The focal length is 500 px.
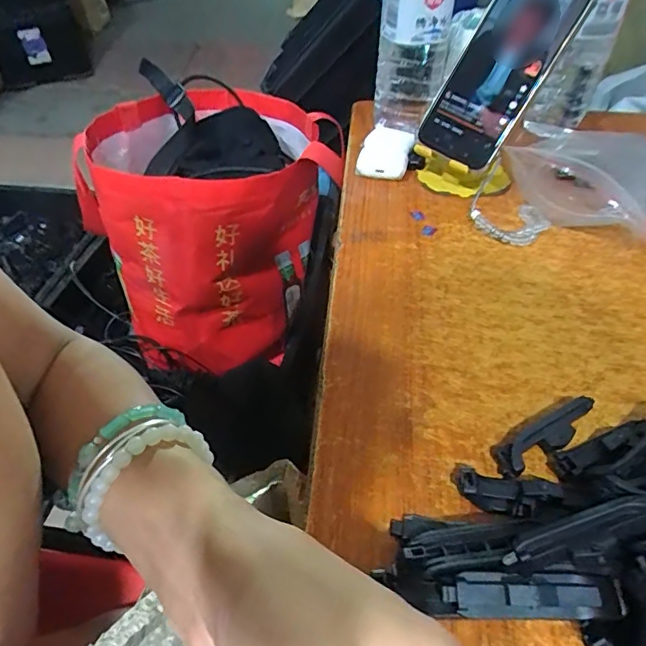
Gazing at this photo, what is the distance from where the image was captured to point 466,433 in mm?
291

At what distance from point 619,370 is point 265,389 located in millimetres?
439

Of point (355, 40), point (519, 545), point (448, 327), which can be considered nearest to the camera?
point (519, 545)

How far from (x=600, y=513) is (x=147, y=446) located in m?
0.196

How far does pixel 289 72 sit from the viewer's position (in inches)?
46.79

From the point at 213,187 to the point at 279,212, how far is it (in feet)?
0.450

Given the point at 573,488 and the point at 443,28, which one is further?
the point at 443,28

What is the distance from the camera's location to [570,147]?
436 mm

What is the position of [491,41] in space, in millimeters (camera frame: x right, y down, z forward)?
(169, -281, 500)

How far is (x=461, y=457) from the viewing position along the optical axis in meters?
0.278

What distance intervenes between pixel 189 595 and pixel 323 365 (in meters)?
0.182

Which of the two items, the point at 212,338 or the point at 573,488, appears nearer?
the point at 573,488

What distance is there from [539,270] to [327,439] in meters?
0.238

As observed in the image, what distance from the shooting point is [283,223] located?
68.3cm

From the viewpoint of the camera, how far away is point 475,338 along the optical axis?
13.68 inches

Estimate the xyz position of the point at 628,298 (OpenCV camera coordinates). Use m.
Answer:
(0.235, -0.019, 0.383)

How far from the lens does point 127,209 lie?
556 millimetres

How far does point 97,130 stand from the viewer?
0.635 meters

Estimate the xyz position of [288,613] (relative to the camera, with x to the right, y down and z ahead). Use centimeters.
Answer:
(-0.9, 7.6, 13.2)

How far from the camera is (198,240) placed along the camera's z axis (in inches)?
22.39

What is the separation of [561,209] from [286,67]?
3.206ft

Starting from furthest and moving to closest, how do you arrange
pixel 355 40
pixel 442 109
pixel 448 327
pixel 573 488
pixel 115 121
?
pixel 355 40 → pixel 115 121 → pixel 442 109 → pixel 448 327 → pixel 573 488

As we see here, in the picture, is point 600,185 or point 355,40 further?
point 355,40
